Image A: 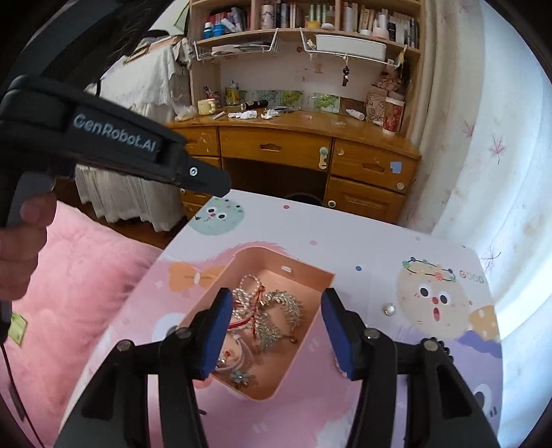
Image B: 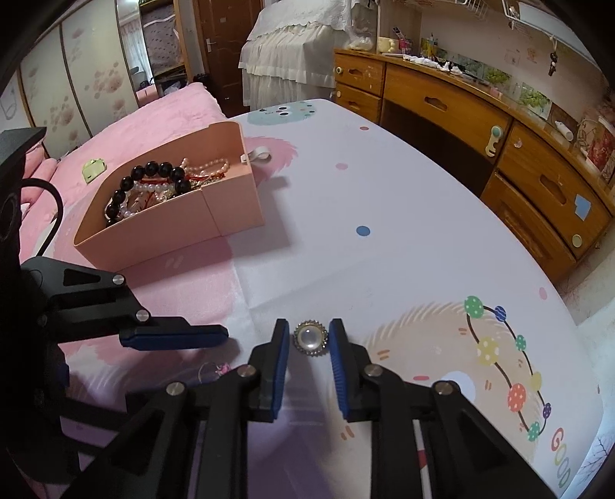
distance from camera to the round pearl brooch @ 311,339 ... 12.6 centimetres.
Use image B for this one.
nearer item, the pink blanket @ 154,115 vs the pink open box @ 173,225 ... The pink open box.
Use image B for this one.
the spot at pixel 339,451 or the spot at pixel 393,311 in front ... The spot at pixel 339,451.
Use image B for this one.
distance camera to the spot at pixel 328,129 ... 27.7 centimetres.
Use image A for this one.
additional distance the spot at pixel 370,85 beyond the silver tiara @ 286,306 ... 59.9 centimetres.
